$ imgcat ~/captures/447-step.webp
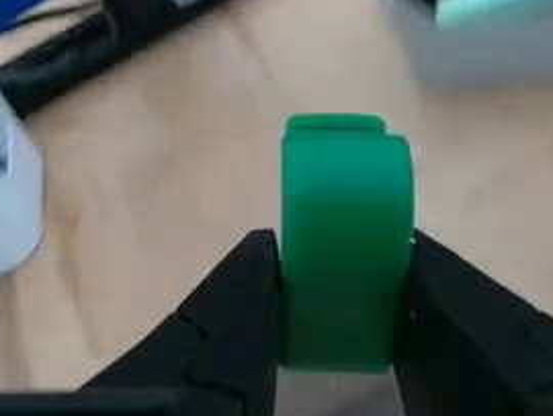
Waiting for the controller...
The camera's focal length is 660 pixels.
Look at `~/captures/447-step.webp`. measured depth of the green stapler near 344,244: 8.8 cm
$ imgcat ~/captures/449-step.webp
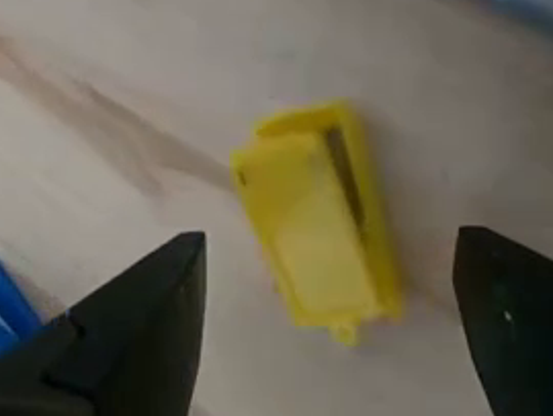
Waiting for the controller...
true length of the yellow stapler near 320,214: 4.4 cm
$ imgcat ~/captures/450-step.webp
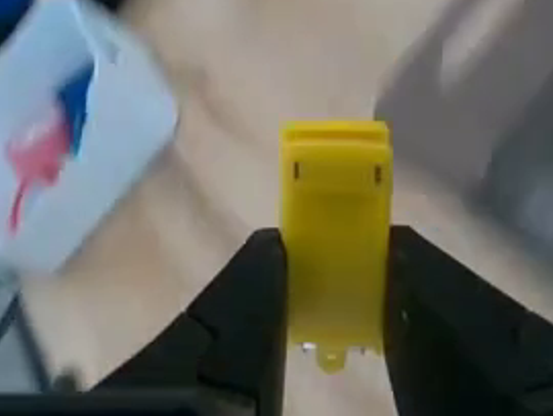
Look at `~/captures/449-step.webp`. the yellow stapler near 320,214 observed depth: 10.4 cm
